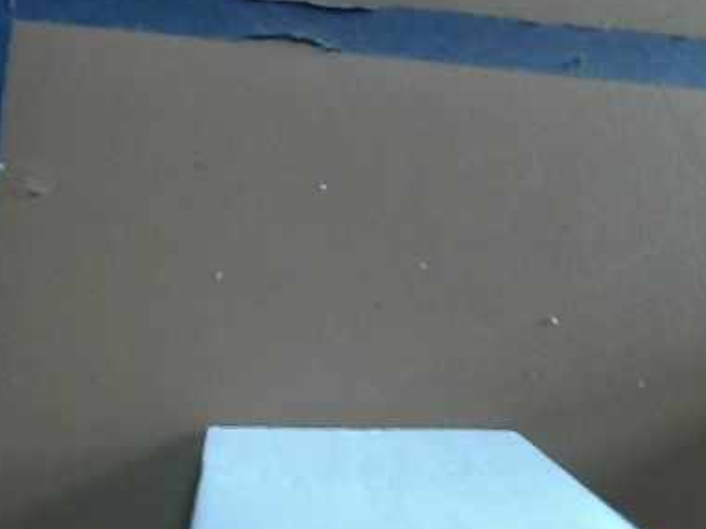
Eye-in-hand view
Can you tell how far the spot at pixel (314, 376) is from the camera? A rough figure will do.
Answer: Close to 165 millimeters.
Can you tell how far the spot at pixel (32, 474) is from the camera? A rough figure will do.
Answer: The depth is 159 millimeters.
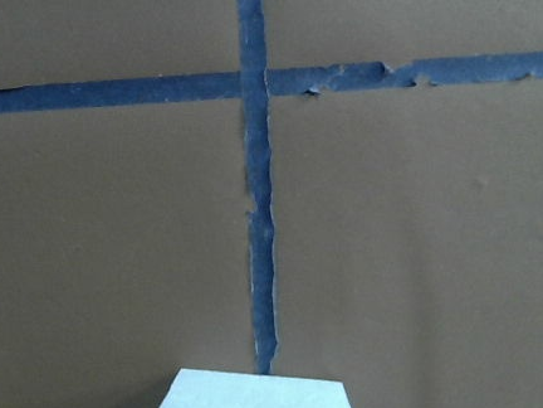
Can you tell how far the spot at pixel (228, 379) is from the camera? A rough figure will do.
Answer: Close to 209 millimeters.
Can you tell how far the spot at pixel (30, 79) is from the camera? A rough figure will do.
Answer: The depth is 217 millimeters.
